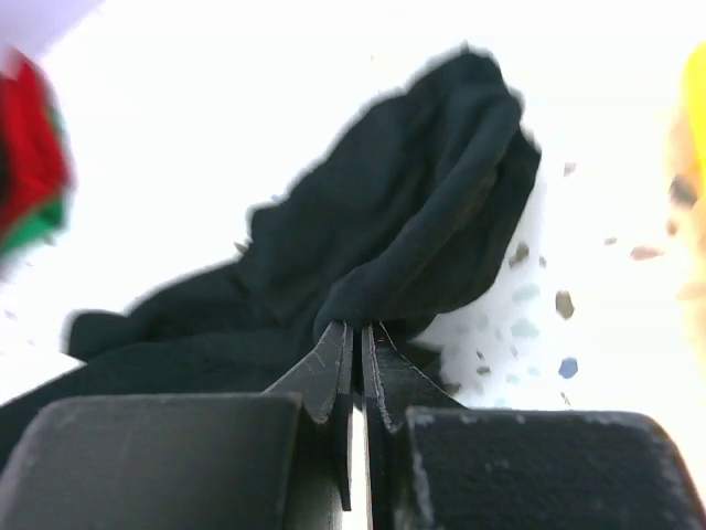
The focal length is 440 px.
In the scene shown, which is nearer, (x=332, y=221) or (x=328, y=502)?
(x=328, y=502)

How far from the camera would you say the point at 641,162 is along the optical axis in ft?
0.94

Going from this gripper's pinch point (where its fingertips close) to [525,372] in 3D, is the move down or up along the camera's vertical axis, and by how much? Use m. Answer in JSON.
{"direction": "down", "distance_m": 0.057}

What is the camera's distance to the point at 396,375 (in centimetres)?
9.3

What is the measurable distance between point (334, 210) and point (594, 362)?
0.21 metres

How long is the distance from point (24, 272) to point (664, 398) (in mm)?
745

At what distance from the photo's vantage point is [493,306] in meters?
0.33

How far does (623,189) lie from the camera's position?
29.2 cm

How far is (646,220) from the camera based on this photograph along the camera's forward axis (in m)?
0.29

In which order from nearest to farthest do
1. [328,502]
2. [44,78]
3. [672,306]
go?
[328,502] → [672,306] → [44,78]

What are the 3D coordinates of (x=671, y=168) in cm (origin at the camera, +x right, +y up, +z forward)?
(20.2, 6.8, 28.0)

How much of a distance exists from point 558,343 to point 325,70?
0.30 m

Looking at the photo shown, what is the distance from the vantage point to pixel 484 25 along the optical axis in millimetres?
329

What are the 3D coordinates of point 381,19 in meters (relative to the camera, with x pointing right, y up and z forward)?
(0.016, 0.214, 0.365)

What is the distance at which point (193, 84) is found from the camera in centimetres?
45.7

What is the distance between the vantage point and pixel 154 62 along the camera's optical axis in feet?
1.58

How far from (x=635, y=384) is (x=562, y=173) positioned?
0.503 ft

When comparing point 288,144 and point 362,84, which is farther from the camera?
point 288,144

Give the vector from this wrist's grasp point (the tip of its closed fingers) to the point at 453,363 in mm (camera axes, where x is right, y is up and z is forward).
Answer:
(74, -55, 194)

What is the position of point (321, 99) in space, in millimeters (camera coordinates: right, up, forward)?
(-36, 155, 391)

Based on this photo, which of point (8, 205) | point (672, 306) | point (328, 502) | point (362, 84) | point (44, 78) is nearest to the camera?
point (328, 502)

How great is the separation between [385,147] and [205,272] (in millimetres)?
235

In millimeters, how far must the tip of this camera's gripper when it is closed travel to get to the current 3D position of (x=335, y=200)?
177

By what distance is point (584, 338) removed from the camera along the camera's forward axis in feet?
0.99

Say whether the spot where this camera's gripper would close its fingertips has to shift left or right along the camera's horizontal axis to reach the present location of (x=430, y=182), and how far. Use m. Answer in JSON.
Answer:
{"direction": "right", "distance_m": 0.049}

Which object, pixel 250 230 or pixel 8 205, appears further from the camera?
pixel 8 205

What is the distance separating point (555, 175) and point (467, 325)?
12.8 centimetres
